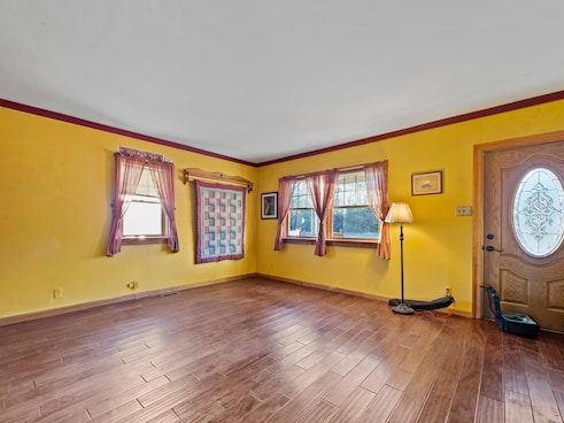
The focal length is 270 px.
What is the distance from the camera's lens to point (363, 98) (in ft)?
10.0

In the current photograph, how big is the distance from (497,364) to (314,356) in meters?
1.50

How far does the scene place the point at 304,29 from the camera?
77.7 inches

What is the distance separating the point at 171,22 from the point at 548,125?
383 centimetres

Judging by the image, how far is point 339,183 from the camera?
15.7 ft

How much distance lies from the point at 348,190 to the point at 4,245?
4746 mm

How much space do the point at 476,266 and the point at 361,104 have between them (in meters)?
2.40

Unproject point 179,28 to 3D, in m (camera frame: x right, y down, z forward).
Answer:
(-0.73, -1.28, 1.88)

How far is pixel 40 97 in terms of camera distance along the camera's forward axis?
2757 mm

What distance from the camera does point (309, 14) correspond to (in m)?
1.84

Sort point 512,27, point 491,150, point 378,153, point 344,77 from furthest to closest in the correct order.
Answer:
point 378,153 > point 491,150 > point 344,77 > point 512,27

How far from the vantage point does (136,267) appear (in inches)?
151

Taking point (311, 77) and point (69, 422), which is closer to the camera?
point (69, 422)

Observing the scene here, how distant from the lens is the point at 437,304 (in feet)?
11.7

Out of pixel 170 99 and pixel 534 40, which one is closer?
pixel 534 40

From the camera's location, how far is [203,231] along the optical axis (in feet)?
15.5

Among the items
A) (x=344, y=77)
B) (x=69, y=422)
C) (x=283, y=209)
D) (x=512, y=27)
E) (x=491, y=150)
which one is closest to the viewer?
(x=69, y=422)

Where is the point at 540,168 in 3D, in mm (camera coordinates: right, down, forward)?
(2803, -457, 3255)

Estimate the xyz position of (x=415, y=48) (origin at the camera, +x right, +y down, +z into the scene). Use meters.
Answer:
(1.02, -1.26, 2.26)

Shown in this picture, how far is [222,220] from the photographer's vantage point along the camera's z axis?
199 inches

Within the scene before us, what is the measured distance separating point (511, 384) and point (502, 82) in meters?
2.66

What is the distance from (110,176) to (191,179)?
130 centimetres

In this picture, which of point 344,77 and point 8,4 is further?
point 344,77
